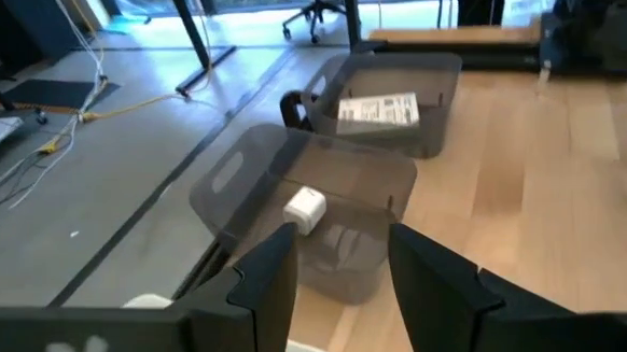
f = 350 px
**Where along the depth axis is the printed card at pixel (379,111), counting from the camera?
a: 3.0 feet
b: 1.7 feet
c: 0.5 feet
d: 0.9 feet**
b: 1.7 feet

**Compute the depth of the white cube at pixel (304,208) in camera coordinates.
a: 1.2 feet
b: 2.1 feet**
a: 1.2 feet

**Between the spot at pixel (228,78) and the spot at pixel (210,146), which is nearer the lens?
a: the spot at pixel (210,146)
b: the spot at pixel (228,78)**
a: the spot at pixel (210,146)

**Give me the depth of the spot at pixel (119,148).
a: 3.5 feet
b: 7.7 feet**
b: 7.7 feet

